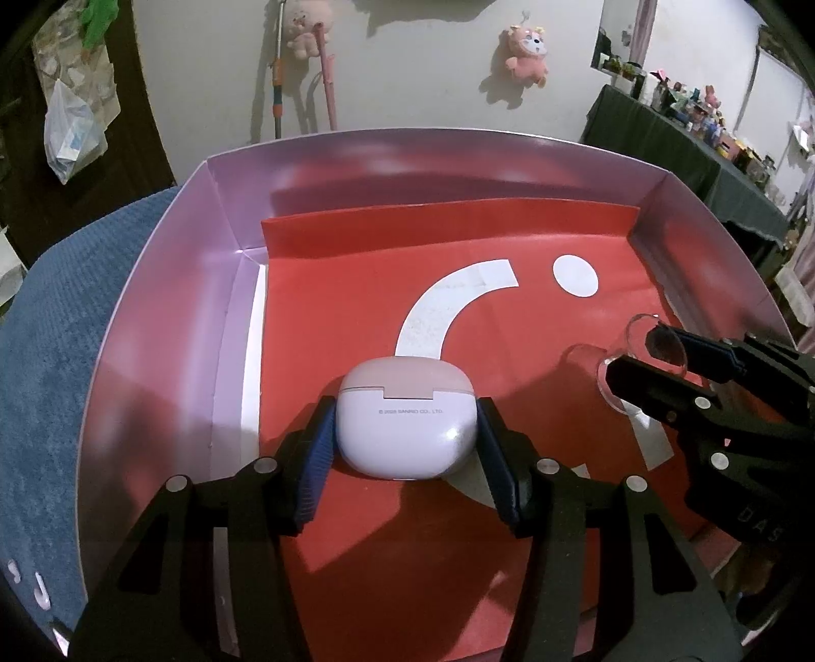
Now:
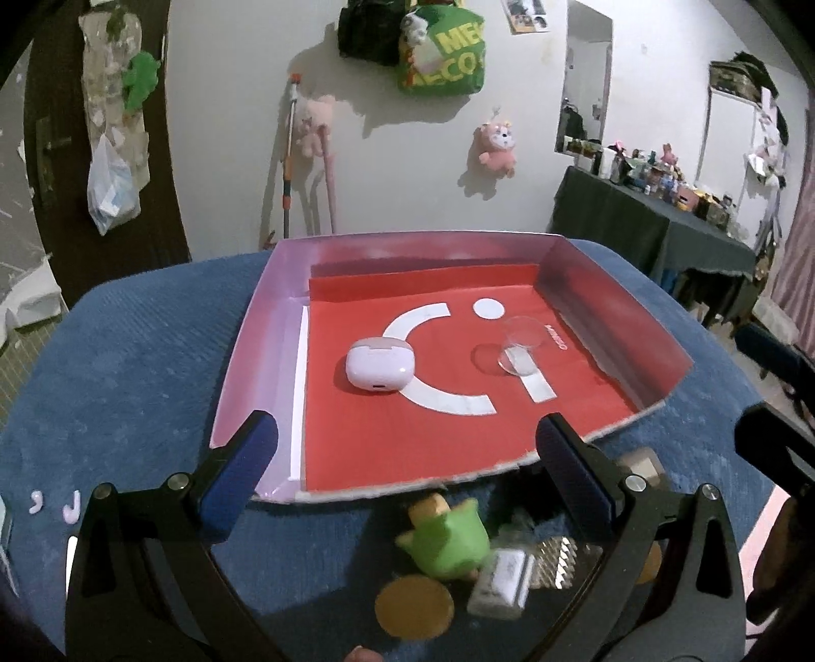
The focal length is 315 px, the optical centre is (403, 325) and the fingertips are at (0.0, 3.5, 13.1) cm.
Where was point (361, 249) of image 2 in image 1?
[359, 161]
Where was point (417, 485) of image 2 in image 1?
out of view
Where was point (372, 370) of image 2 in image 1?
[391, 451]
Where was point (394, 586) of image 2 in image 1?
out of view
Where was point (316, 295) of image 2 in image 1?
[278, 248]
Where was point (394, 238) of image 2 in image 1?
[414, 140]
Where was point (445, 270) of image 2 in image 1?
[500, 202]
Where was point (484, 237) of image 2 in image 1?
[558, 154]
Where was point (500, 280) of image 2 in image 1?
[583, 225]
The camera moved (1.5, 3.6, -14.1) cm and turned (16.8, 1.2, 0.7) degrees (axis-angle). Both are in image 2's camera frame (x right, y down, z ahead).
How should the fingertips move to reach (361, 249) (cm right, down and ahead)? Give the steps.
Match in image 1: (359, 161)
Lens distortion: too large to triangulate
Depth ≈ 30.6 cm
Right of the camera ≈ -4.2 cm
Down from the camera ≈ -7.5 cm
Offset = (right, down, depth) - fingertips = (-4.2, -7.5, 30.6) - (0.0, 3.5, 13.1) = (-4.2, -11.0, 17.5) cm
Is that point where the fingertips would close? no
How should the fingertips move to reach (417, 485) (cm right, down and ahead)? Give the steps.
Match in image 1: out of view, so can't triangulate
Depth ≈ 13.7 cm
Right of the camera ≈ 0.6 cm
Down from the camera ≈ 7.7 cm
Offset = (right, down, depth) - fingertips = (0.6, 7.7, 13.7) - (0.0, 3.5, 13.1) = (0.6, 4.2, 0.6) cm
Is that point where the fingertips would close? no
